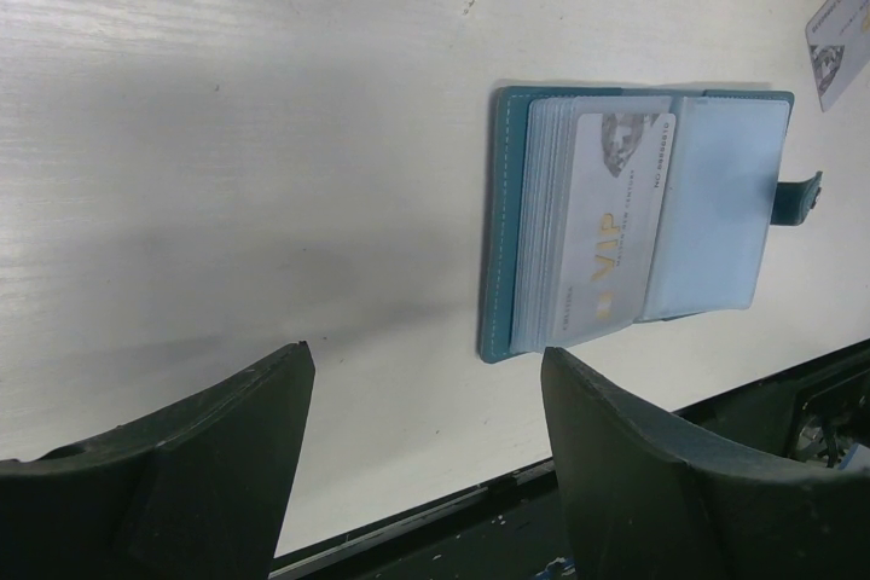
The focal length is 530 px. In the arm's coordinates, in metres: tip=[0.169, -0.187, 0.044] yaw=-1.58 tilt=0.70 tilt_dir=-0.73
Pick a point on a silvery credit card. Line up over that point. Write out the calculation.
Silvery credit card: at (624, 139)
Going straight down, the gripper lands at: (376, 306)
Error right in the picture ≈ 0.092 m
Error up in the picture ≈ 0.053 m
Picture right, in the arm's axes = (cos(yaw), sin(yaw)) = (cos(-1.58), sin(-1.58)) = (-0.009, -1.000)
Picture up, in the arm's axes = (-sin(yaw), cos(yaw)) = (1.000, -0.009)
Move = error right × picture right + error up × picture up = 0.092 × (-0.009, -1.000) + 0.053 × (1.000, -0.009) = (0.052, -0.092) m
New position = tip + move = (0.169, -0.187) + (0.052, -0.092) = (0.221, -0.279) m
Length of the move = √(0.052² + (-0.092)²) = 0.106 m
Already lined up (within 0.02 m)? 0.106 ≥ 0.02, so no
